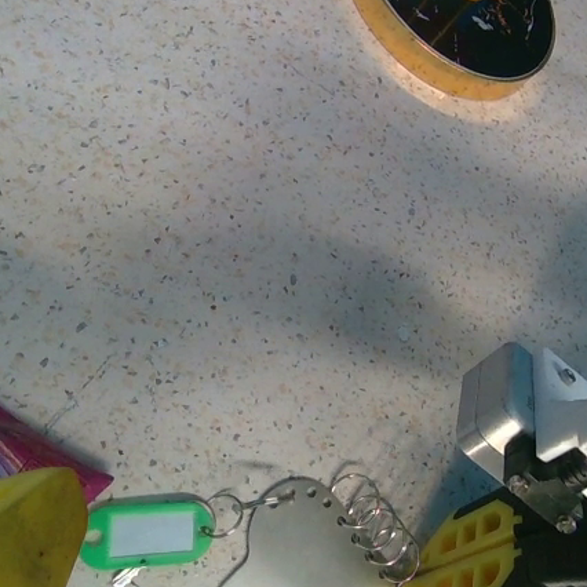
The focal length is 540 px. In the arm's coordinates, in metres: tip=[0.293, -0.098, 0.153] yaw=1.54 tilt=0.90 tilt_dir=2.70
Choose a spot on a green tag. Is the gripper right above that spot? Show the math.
Green tag: pixel (128, 535)
Where the gripper would land: (191, 489)
Error right in the image ≈ -0.022 m
Error up in the image ≈ -0.017 m
Image right, in the arm's axes = (cos(yaw), sin(yaw)) = (cos(1.54), sin(1.54)) = (0.031, 1.000)
Image up, in the arm's axes = (-sin(yaw), cos(yaw)) = (-1.000, 0.031)
Move = error right × image right + error up × image up = -0.022 × (0.031, 1.000) + (-0.017) × (-1.000, 0.031) = (0.016, -0.023) m
Goal = tip + move = (0.293, -0.098) + (0.016, -0.023) = (0.309, -0.121) m
Length of the move = √(0.016² + (-0.023)²) = 0.028 m
Lined up (within 0.02 m)? 0.028 ≥ 0.02, so no
